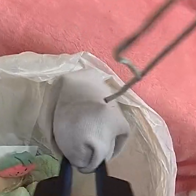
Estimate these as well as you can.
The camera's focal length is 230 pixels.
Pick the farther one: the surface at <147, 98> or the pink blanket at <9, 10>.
The surface at <147, 98>

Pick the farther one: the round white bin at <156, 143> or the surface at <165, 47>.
The surface at <165, 47>

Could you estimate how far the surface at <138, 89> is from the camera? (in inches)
~11.1 in

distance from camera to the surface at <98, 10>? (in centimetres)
~32.6 cm

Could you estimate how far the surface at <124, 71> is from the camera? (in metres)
~0.281 m

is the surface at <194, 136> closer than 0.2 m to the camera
No

